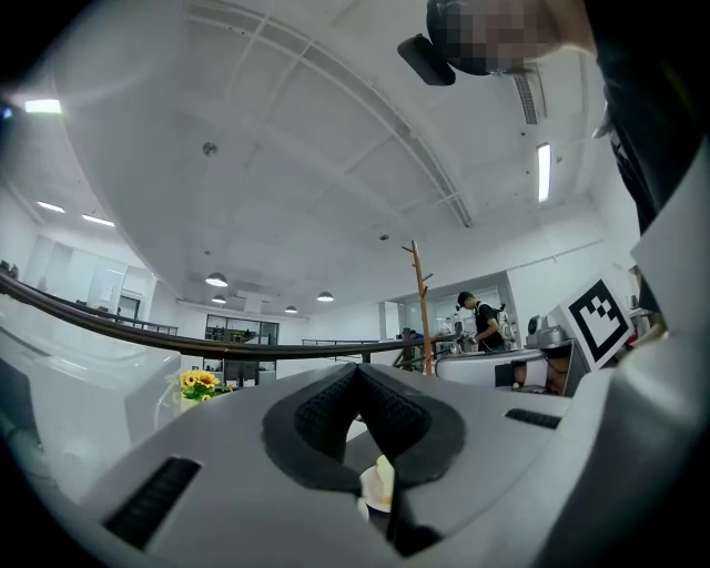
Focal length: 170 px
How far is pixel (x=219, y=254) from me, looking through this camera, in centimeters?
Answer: about 388.2 centimeters
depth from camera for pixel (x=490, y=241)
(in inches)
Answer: about 120.5 inches
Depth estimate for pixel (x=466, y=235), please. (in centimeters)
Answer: about 345.1 centimeters
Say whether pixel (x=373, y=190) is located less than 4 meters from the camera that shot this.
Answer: yep
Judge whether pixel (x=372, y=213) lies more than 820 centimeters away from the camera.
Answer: nope
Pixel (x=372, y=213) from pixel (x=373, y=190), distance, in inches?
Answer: about 23.1 inches
